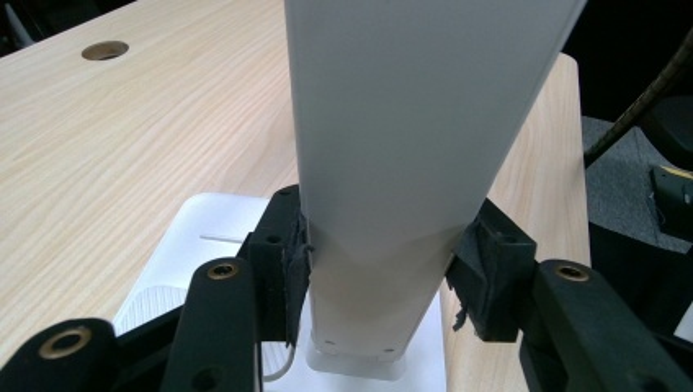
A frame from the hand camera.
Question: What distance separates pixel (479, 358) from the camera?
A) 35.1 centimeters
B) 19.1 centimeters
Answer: B) 19.1 centimeters

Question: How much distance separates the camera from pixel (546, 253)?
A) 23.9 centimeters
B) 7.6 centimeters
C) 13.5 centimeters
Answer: A) 23.9 centimeters

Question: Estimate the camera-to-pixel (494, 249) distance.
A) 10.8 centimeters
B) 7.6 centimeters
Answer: B) 7.6 centimeters

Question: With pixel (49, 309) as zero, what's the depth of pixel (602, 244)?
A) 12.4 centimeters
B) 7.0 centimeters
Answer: A) 12.4 centimeters

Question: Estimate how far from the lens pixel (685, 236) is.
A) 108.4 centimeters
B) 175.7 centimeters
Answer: A) 108.4 centimeters

